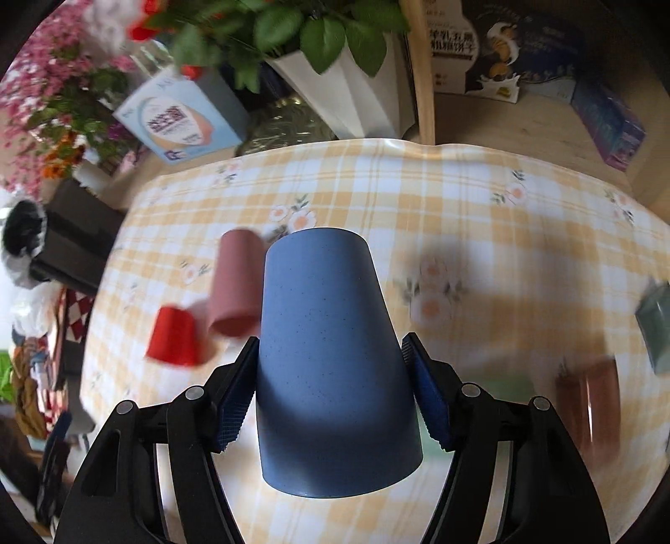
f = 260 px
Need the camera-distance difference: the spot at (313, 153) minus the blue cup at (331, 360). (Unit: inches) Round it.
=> 10
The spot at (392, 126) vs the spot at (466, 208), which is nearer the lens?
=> spot at (466, 208)
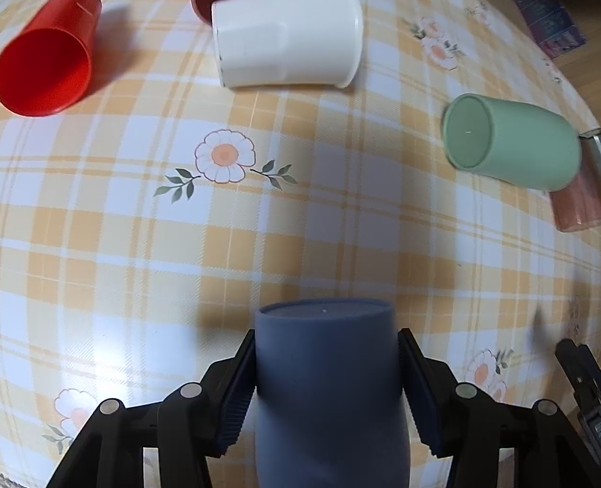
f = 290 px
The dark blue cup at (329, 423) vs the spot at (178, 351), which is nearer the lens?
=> dark blue cup at (329, 423)
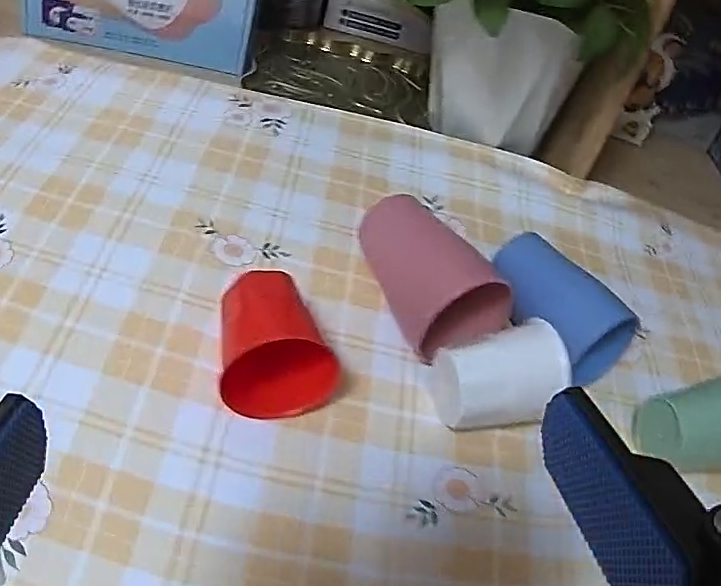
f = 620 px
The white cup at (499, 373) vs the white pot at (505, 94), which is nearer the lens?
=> white cup
